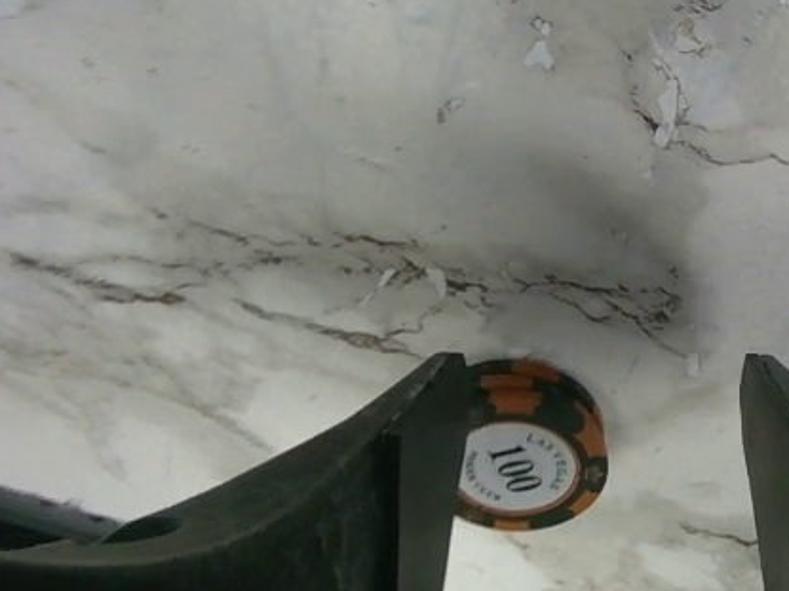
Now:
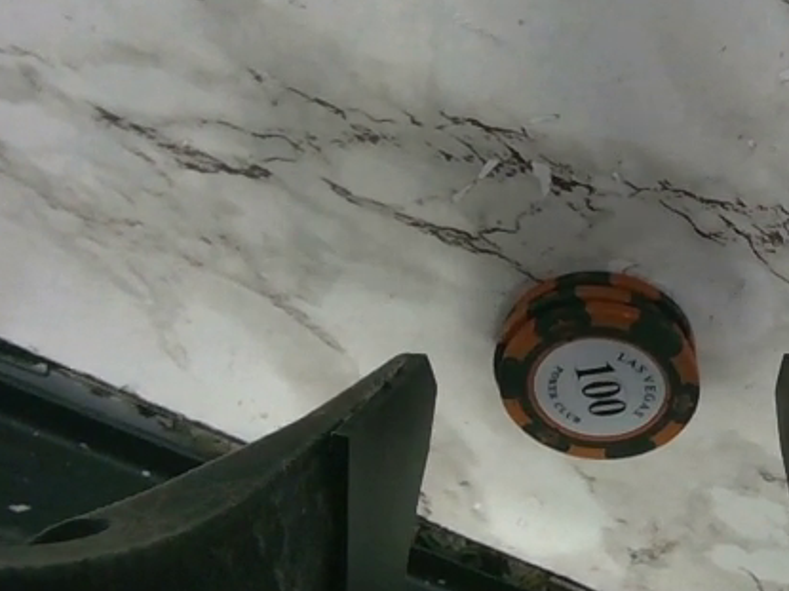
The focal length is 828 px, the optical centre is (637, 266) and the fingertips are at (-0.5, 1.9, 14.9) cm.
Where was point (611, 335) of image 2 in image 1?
[517, 419]
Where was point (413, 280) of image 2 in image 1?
[331, 382]
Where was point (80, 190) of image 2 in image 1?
[5, 329]
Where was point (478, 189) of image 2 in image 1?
[380, 296]
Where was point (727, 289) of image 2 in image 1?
[623, 366]
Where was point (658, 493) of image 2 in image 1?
[589, 553]
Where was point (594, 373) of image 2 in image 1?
[506, 454]
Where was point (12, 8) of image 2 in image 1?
out of view
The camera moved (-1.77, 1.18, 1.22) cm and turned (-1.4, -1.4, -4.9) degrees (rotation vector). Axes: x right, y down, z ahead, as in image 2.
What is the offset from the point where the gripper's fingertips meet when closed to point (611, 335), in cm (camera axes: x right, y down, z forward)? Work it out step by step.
Match in image 1: (517, 419)
Lens distortion: small
Corrected for the turn = (517, 419) rotated by (1.4, 1.4, 4.9) degrees = (526, 388)
Disparity in x = 526 - 611 = -85 px
Pixels from centre = 526 - 637 = -111 px
Depth = (focal length * move right - pixels from centre * move ahead) / disparity = (828 * (-1.77) - (-111) * 1.22) / (-85) = (-1465.56 - (-135.42)) / (-85) = -1330.14 / (-85) = 15.6 cm
Right of the camera = (x - centre x) * depth / focal length = (611 - 637) * 15.6 / 828 = -0.5 cm
Down from the camera = (y - centre y) * depth / focal length = (335 - 266) * 15.6 / 828 = 1.3 cm
Offset = (right, down, depth) - fingertips = (-0.5, 1.3, 15.6) - (-0.5, 1.9, 14.9) = (0.0, -0.6, 0.7) cm
Is that point where the fingertips would close? maybe
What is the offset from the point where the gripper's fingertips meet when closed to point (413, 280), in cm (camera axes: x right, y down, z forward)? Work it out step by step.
Match in image 1: (331, 382)
Lens distortion: small
Corrected for the turn = (331, 382) rotated by (1.4, 1.4, 4.9) degrees = (347, 335)
Disparity in x = 347 - 413 = -66 px
Pixels from centre = 347 - 637 = -290 px
Depth = (focal length * move right - pixels from centre * move ahead) / disparity = (828 * (-1.77) - (-290) * 1.22) / (-66) = (-1465.56 - (-353.8)) / (-66) = -1111.76 / (-66) = 16.8 cm
Right of the camera = (x - centre x) * depth / focal length = (413 - 637) * 16.8 / 828 = -4.5 cm
Down from the camera = (y - centre y) * depth / focal length = (280 - 266) * 16.8 / 828 = 0.3 cm
Offset = (right, down, depth) - fingertips = (-4.5, 0.3, 16.8) - (-0.5, 1.9, 14.9) = (-4.0, -1.6, 1.9) cm
Is that point where the fingertips would close? no
